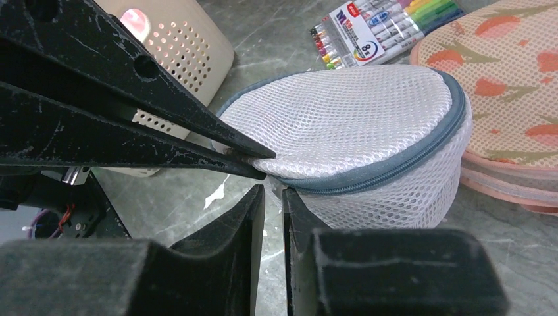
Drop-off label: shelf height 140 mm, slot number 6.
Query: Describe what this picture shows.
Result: Black gripper fingers are close to a white mesh item with a grey band on a grey surface, with a patterned item, a pack of coloured markers and a light perforated container around it.
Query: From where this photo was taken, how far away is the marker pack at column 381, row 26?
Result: 31.1 cm.
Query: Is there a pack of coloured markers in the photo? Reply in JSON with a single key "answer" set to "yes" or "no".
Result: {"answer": "yes"}
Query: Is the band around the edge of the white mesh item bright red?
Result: No, the band around the white mesh item is grey.
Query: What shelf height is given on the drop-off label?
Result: The shelf height on the label is 140 mm.
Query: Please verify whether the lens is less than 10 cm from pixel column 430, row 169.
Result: No.
